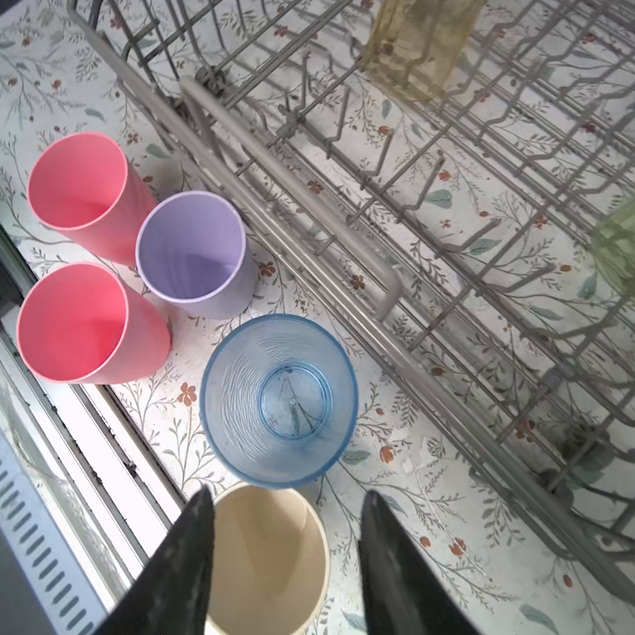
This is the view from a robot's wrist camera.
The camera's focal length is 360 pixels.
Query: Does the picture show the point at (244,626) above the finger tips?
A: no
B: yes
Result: A: no
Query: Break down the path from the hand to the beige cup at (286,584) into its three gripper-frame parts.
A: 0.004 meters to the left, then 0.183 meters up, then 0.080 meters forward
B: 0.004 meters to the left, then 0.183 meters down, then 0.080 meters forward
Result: B: 0.004 meters to the left, then 0.183 meters down, then 0.080 meters forward
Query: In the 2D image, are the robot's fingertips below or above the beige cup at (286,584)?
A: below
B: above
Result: B: above
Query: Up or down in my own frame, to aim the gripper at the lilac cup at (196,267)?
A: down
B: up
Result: A: down
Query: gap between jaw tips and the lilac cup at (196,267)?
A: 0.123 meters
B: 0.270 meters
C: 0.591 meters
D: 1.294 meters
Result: B: 0.270 meters
